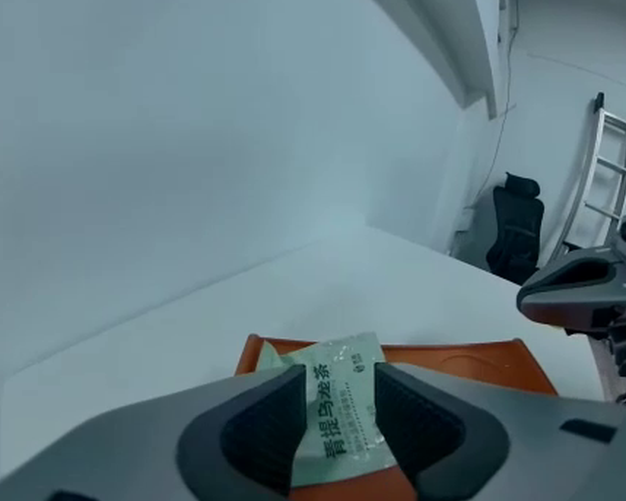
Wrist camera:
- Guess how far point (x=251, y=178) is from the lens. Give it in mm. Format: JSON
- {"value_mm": 335}
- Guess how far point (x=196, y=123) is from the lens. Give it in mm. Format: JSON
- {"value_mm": 246}
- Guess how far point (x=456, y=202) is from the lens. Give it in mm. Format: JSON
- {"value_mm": 1386}
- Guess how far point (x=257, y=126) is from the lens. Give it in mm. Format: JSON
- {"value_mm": 306}
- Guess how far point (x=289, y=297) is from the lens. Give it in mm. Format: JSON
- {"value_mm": 326}
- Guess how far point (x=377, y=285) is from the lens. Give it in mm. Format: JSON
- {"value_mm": 361}
